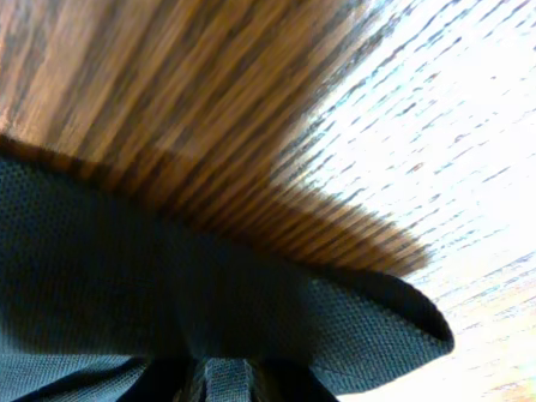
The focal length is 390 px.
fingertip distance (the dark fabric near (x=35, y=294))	4 cm.
